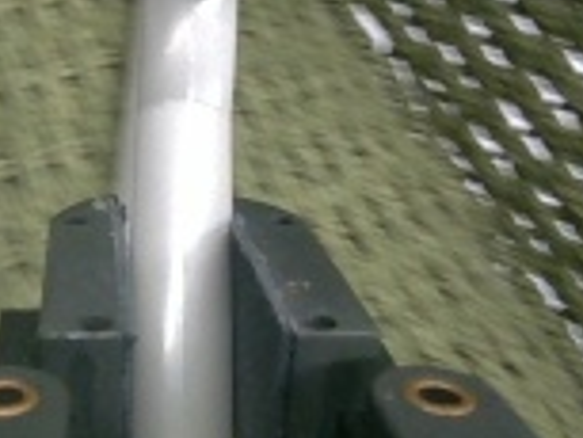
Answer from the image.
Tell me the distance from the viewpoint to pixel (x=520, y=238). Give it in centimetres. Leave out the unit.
24.9
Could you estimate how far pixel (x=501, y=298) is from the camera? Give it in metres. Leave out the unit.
0.246
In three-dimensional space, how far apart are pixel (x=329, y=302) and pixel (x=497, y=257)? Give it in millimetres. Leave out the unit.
175
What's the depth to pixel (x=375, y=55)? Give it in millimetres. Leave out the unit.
271
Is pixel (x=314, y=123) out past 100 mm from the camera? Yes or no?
yes
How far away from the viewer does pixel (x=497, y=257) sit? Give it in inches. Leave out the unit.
9.9
